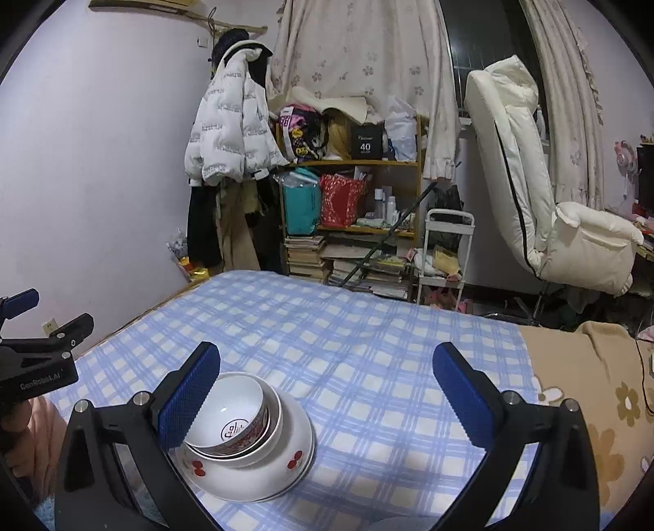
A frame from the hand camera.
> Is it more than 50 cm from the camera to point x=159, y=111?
Yes
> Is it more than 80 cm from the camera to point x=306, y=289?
No
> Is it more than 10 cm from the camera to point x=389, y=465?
Yes
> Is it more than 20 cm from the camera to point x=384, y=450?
Yes
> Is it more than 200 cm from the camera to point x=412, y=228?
No
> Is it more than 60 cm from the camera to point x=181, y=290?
Yes
